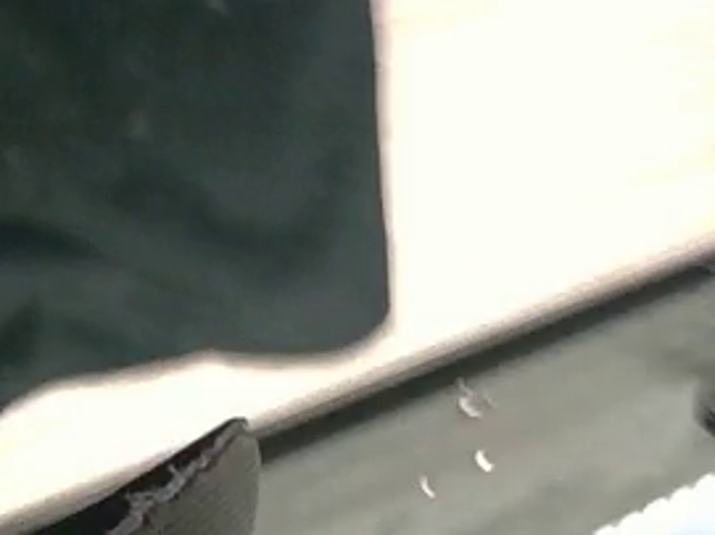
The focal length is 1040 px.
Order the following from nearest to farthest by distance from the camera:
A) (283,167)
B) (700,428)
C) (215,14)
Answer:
1. (215,14)
2. (283,167)
3. (700,428)

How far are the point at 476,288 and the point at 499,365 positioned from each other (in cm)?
3.2

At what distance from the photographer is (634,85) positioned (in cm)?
23.7

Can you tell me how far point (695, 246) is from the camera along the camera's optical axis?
28.4cm

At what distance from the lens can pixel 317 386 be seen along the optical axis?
0.858 feet

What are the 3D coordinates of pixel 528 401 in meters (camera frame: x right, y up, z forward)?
(0.050, -0.039, 0.298)

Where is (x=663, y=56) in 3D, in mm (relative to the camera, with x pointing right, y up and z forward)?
(71, 49, 235)

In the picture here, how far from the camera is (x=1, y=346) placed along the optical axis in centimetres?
21.7

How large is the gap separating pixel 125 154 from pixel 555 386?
0.490ft

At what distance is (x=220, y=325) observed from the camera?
226 mm

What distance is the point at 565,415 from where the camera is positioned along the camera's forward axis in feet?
1.016

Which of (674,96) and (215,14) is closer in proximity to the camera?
(215,14)

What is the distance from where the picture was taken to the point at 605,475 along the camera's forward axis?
34.0 cm

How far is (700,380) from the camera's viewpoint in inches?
12.82

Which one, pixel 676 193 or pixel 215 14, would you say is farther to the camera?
pixel 676 193

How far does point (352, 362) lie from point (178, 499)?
0.143 m

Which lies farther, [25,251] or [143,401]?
[143,401]

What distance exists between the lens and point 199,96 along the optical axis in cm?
20.0

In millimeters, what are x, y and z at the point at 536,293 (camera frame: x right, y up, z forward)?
(48, -7, 271)

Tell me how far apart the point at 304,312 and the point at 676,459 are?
182 millimetres

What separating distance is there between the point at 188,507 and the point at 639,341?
20.6cm

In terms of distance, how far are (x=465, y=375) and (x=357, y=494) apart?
0.048 m

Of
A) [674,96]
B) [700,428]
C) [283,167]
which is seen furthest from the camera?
[700,428]
